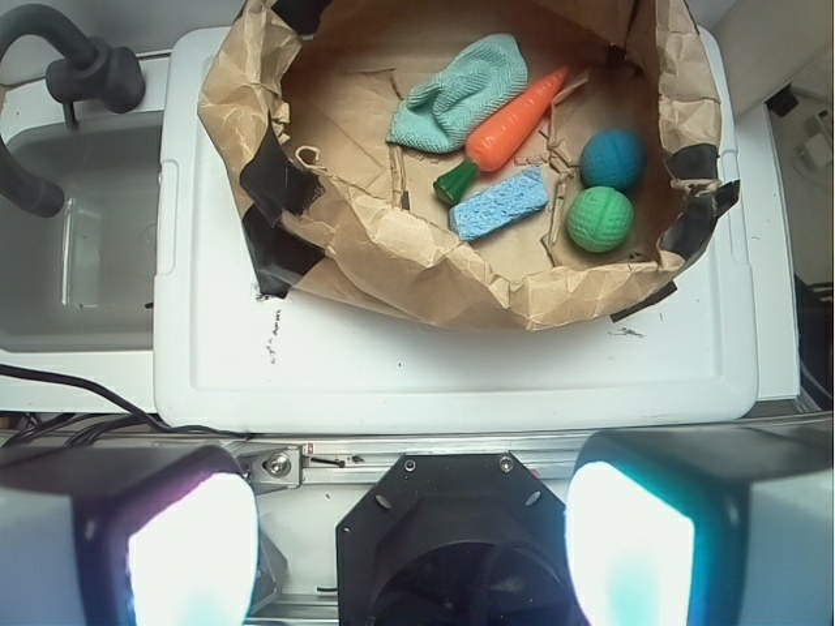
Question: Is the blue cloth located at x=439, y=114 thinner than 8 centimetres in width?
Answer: Yes

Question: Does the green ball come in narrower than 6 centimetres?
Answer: Yes

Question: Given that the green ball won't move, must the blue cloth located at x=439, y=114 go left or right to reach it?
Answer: right

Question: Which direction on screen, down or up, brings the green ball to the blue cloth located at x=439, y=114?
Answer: up

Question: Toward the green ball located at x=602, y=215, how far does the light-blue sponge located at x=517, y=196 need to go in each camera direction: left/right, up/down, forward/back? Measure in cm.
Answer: right by 4.4, down by 1.8 and back by 2.4

